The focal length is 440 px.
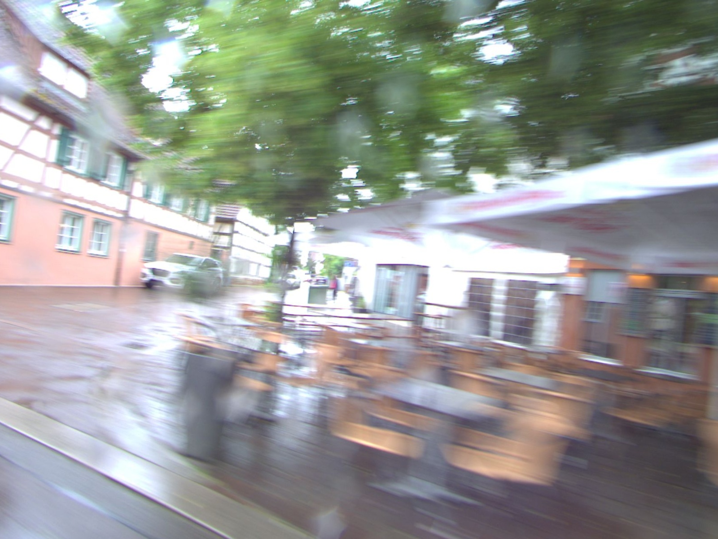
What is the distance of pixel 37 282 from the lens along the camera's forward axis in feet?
43.5

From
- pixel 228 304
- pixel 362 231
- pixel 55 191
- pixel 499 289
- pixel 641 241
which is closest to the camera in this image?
pixel 228 304

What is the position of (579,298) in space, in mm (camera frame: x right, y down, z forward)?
(5082, 648, 10417)

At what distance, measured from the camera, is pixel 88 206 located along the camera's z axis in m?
15.2

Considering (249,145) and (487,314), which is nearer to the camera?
(249,145)

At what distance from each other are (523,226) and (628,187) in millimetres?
2532

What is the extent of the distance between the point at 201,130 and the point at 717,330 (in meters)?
9.25

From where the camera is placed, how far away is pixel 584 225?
570cm

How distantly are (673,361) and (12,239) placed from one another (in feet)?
54.2

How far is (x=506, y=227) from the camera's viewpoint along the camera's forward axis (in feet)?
18.1

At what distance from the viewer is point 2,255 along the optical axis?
39.5ft

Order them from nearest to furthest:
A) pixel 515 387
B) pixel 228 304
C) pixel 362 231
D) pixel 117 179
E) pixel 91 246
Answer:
pixel 228 304 → pixel 362 231 → pixel 515 387 → pixel 91 246 → pixel 117 179

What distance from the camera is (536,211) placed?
3.73 meters

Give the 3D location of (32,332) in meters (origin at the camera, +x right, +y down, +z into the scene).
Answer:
(-5.42, 1.01, 7.13)

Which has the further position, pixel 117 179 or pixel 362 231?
pixel 117 179

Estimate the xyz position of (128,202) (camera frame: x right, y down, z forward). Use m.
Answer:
(-9.08, -2.54, 17.14)

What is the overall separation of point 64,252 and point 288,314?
10816 millimetres

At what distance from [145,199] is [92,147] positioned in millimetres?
3532

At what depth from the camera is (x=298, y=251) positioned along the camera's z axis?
7896 millimetres

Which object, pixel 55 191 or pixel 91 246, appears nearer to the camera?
pixel 55 191

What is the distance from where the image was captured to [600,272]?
33.4 ft

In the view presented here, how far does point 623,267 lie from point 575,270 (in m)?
4.06

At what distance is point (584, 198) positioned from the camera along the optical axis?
3.36m
